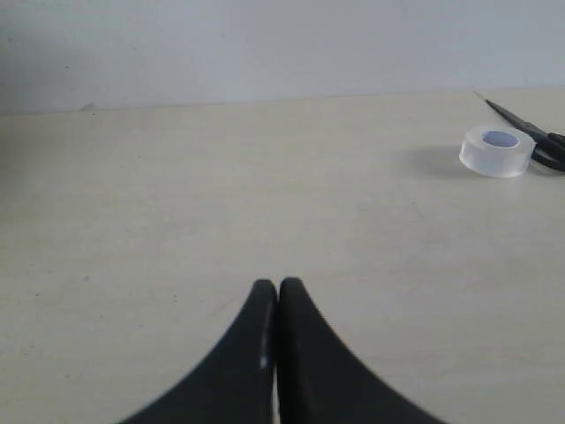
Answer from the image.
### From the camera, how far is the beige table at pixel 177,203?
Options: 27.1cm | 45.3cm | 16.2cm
45.3cm

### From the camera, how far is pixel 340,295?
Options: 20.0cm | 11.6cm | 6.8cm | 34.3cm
34.3cm

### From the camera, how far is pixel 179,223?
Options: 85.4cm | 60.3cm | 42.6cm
42.6cm

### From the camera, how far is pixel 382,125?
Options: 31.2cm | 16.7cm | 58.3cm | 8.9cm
58.3cm

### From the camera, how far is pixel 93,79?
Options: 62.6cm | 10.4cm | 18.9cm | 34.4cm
62.6cm

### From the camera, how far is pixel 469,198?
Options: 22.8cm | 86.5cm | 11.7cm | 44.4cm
44.4cm

